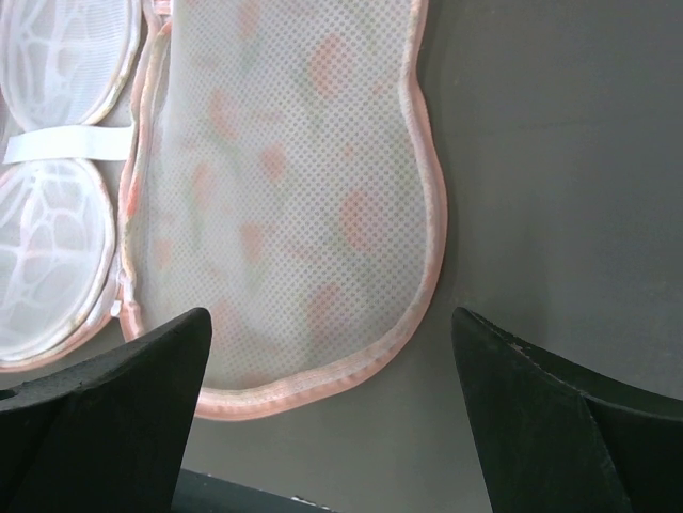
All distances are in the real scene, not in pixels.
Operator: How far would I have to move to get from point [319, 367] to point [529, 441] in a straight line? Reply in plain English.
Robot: About 5 in apart.
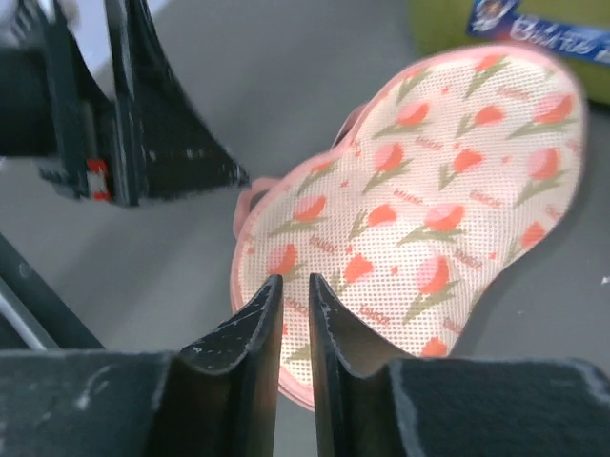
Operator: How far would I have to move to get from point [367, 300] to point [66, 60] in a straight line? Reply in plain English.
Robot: About 9 in apart.
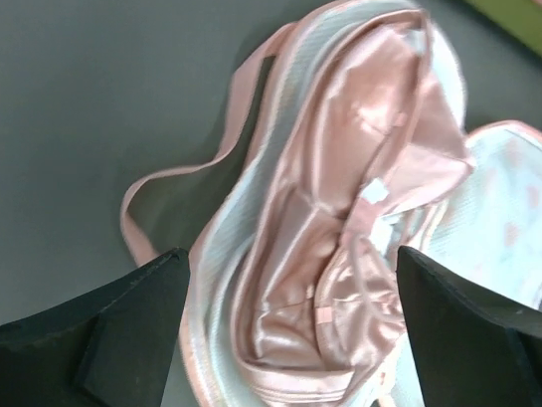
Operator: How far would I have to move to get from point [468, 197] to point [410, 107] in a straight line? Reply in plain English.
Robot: About 4 in apart.
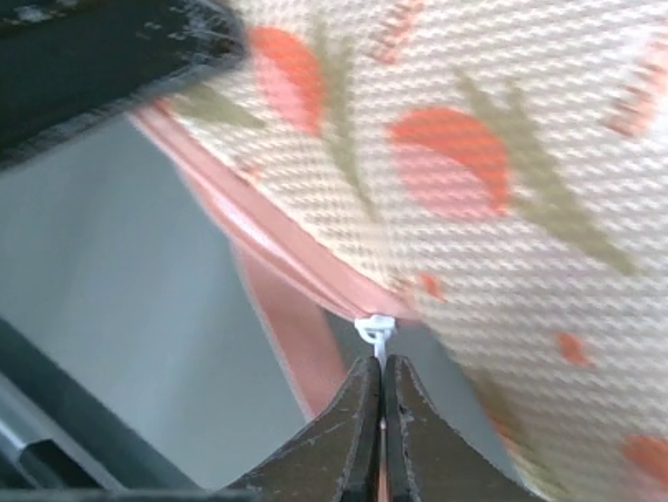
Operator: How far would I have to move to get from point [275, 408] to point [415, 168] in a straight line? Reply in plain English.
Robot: About 4 in apart.
